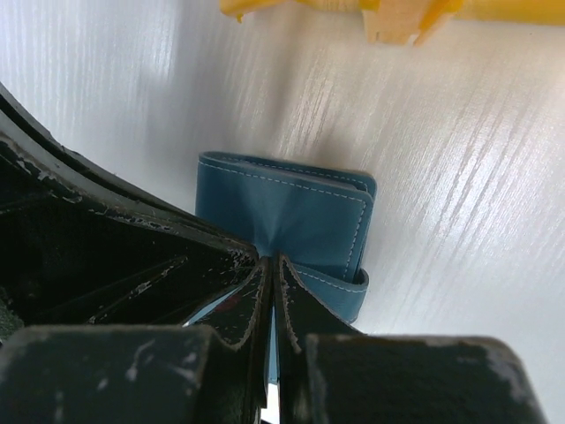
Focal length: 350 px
Measured from the camera, point (461, 245) is 14.5 cm away.
Measured from the camera, point (58, 66) is 16.5 cm away.
Measured from the camera, point (428, 329) is 16.0 cm away.
Measured from the camera, point (524, 258) is 14.0 cm away.
Measured from the camera, point (468, 254) is 14.5 cm away.
Measured from the camera, point (59, 132) is 17.6 cm away.
In this image, the depth of point (468, 308) is roughly 15.2 cm.
